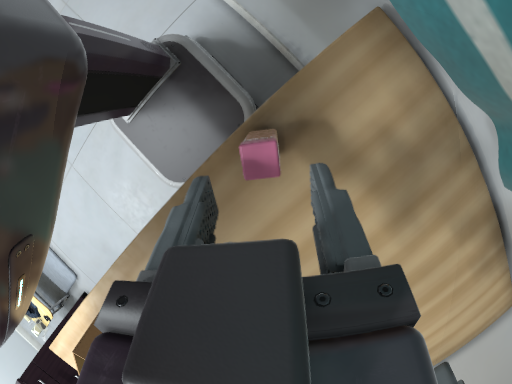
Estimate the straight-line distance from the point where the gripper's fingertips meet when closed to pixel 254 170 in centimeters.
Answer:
2.5

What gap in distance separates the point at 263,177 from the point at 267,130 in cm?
6.4

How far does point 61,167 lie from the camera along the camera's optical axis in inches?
4.29

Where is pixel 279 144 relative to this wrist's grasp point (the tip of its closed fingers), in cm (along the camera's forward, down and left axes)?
(8.3, -4.3, -1.8)

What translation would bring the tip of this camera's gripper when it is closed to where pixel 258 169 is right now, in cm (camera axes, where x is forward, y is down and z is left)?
(2.0, -1.4, 0.2)

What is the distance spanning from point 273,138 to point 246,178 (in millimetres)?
34

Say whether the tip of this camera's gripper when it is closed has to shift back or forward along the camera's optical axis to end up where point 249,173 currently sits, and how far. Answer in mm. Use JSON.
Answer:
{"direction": "forward", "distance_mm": 22}

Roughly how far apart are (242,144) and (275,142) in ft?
0.073

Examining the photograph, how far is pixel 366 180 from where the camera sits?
0.247 meters

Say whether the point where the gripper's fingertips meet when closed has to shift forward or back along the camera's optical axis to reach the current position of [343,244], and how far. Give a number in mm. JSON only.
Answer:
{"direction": "back", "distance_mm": 67}

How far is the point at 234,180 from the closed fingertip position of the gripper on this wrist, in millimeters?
102

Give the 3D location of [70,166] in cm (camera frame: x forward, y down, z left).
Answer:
(111.5, -13.2, 95.8)

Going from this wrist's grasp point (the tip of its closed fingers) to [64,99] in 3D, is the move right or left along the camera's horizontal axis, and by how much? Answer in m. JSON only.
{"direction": "left", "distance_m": 0.087}

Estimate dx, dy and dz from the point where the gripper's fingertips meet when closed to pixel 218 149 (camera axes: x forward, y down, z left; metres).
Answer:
(0.089, -0.039, 0.039)

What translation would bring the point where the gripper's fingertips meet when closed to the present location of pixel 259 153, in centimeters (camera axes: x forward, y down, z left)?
(1.6, -2.4, 0.1)

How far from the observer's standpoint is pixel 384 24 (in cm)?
19.1

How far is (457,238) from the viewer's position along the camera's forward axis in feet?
0.864

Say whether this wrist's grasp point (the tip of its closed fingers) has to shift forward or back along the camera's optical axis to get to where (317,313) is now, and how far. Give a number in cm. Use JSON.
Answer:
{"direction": "back", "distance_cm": 9.7}

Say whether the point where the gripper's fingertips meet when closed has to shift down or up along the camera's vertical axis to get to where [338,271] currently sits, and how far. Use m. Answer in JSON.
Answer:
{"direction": "down", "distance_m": 0.030}

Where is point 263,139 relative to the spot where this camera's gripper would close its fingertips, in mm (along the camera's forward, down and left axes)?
(23, -35, -2)
